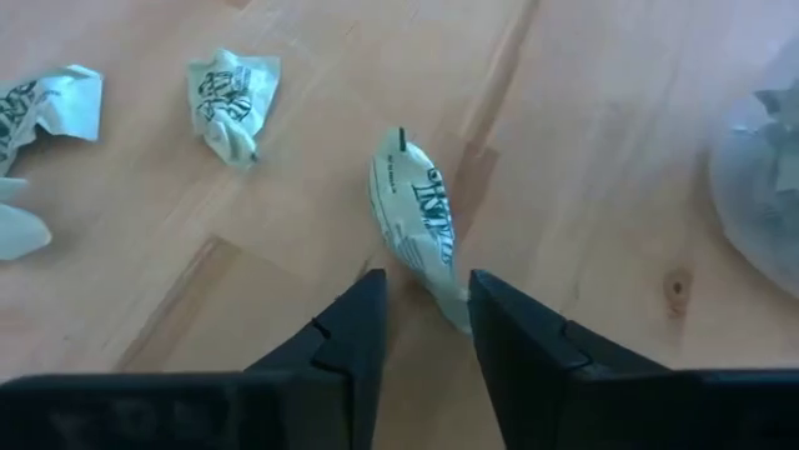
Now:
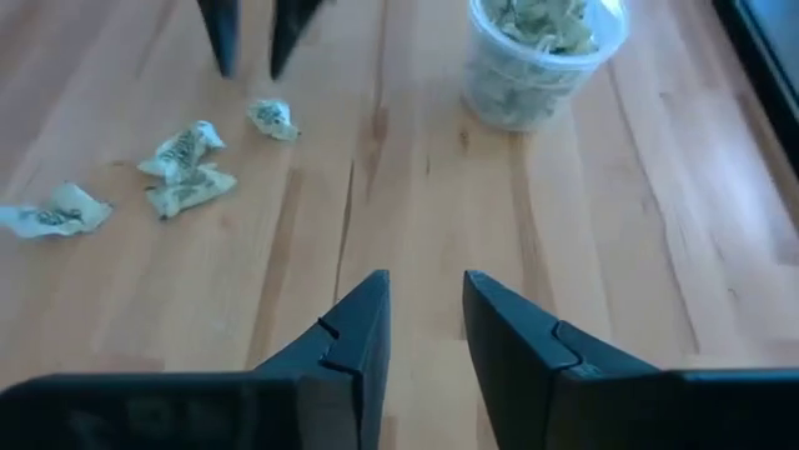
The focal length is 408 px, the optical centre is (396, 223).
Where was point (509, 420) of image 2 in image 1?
on the gripper
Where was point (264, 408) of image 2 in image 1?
on the gripper
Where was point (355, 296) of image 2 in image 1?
on the gripper
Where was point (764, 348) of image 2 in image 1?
out of view
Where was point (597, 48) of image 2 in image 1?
out of view
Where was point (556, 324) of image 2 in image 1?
on the gripper
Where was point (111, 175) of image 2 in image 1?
out of view
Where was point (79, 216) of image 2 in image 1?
out of view
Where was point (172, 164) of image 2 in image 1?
out of view
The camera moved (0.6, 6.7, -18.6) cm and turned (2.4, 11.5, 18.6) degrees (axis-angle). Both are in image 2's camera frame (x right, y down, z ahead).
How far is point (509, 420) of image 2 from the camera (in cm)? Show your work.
Same point in image 1: it moves with the camera, so can't triangulate
Estimated depth: about 7.7 cm
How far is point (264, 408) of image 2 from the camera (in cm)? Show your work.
Same point in image 1: it moves with the camera, so can't triangulate
Estimated depth: about 3.6 cm
